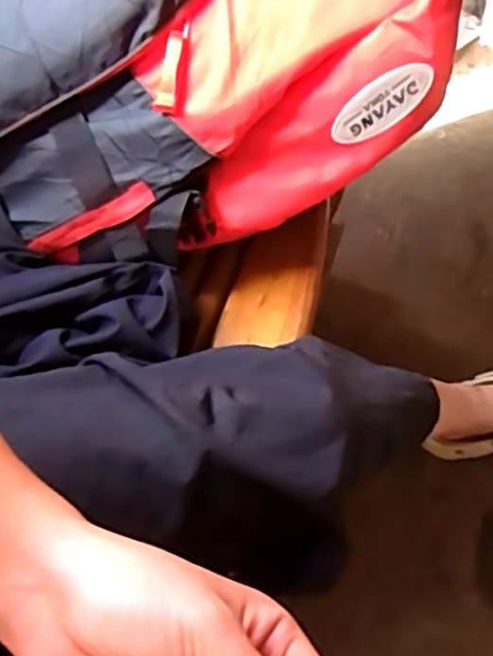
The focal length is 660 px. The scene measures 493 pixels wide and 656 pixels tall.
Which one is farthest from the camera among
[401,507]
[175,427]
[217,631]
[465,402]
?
[401,507]

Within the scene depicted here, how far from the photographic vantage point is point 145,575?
24.2cm

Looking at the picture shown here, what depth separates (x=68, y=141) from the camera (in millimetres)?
632

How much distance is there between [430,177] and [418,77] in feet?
2.163

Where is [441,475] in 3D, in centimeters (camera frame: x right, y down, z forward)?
(26.6, 20.3, 95.2)

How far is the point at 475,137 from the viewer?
1248 millimetres

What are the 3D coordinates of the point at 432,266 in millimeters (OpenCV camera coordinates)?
(301, -103, 1115)

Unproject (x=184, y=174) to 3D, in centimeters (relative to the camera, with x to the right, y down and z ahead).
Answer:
(-6.0, -14.7, 62.4)

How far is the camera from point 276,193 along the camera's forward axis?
643mm

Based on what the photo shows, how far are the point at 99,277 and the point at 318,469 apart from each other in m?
0.268

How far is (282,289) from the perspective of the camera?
70.8 cm

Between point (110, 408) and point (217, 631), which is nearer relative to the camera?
point (217, 631)

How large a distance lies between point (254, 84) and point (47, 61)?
19.1 cm

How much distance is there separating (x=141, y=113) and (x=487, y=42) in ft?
3.367

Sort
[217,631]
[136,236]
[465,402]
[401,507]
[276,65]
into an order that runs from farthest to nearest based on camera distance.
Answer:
1. [401,507]
2. [465,402]
3. [136,236]
4. [276,65]
5. [217,631]

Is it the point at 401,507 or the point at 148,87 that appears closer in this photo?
the point at 148,87

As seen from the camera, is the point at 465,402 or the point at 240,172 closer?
the point at 240,172

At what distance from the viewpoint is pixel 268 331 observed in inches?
27.37

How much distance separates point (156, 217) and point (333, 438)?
270mm

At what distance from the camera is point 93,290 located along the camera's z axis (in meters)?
0.616

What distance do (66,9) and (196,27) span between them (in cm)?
11.9

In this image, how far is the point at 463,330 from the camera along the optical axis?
1.067m

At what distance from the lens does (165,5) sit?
1.915ft
